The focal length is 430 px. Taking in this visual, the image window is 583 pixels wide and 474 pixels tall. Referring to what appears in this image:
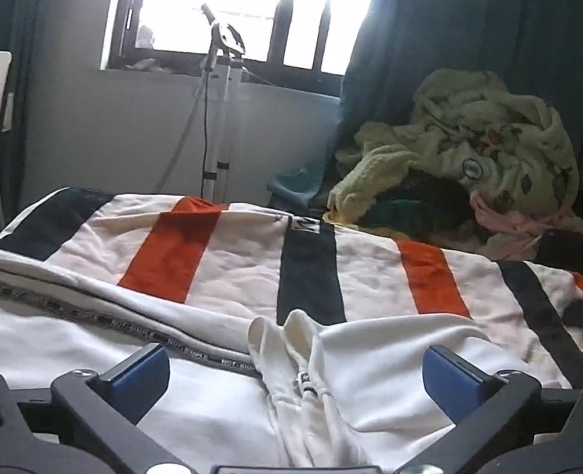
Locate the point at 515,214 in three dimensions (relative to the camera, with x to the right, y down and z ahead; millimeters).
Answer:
(801, -84, 1404)

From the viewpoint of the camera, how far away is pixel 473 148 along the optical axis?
151.9 cm

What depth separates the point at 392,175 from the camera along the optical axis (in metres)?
1.46

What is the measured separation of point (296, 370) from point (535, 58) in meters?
2.02

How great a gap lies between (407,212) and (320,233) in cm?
72.1

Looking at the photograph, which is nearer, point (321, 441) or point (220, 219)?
point (321, 441)

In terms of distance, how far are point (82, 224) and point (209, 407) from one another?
0.43 meters

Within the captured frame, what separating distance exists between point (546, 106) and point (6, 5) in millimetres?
2278

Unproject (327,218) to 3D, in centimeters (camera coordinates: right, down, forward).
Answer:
(12.6, -6.3, 150.0)

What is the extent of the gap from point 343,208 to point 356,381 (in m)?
1.10

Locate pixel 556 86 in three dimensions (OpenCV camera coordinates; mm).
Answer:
(1290, -747, 1744)

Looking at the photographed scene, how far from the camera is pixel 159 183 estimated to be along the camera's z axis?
1.64 metres

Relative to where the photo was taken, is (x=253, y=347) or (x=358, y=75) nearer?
(x=253, y=347)

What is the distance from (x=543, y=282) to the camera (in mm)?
745

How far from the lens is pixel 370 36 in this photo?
1.61m

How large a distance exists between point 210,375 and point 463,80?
5.459 feet

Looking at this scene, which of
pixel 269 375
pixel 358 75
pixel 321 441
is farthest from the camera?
pixel 358 75

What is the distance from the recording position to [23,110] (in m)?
1.61

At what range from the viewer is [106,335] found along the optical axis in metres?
0.37

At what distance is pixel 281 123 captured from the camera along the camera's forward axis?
1.79 m

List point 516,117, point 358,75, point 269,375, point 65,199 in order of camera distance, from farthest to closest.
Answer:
point 358,75 > point 516,117 > point 65,199 > point 269,375

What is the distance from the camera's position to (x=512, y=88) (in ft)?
5.76

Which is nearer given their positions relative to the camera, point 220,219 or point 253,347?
point 253,347
